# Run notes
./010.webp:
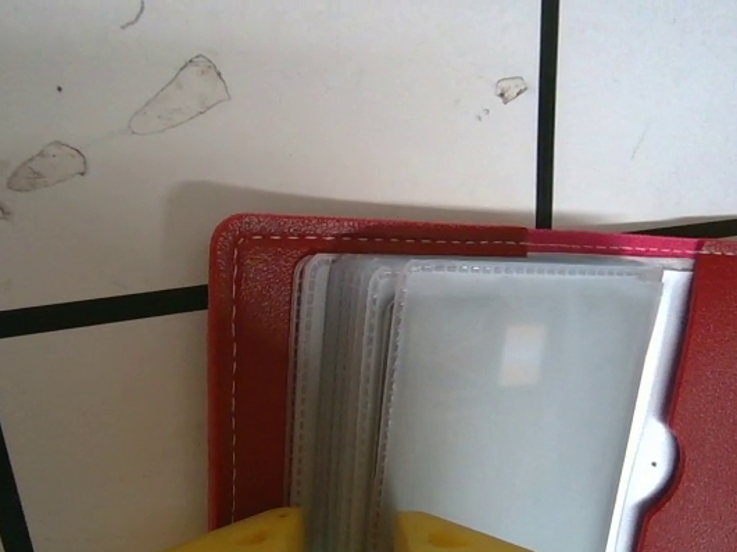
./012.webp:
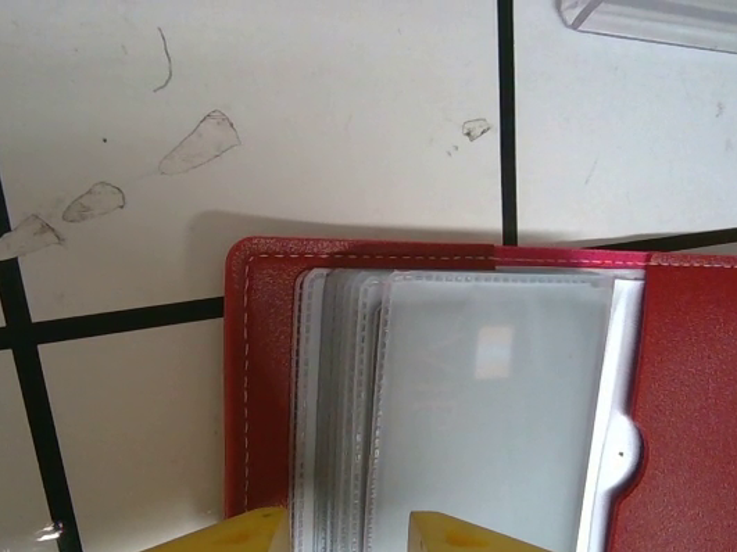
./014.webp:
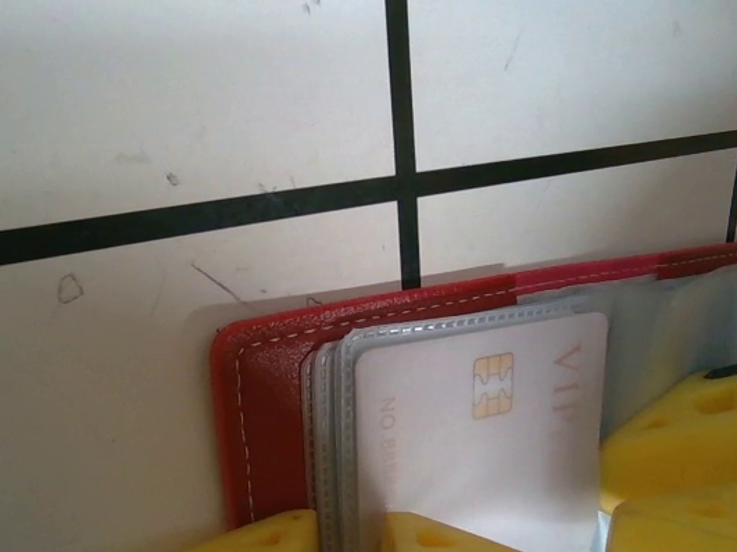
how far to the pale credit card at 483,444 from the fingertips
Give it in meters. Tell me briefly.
0.029m away.
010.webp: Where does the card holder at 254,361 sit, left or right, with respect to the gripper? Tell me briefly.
Should be left.
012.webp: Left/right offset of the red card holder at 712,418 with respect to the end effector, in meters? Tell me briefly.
Approximately 0.096m right.
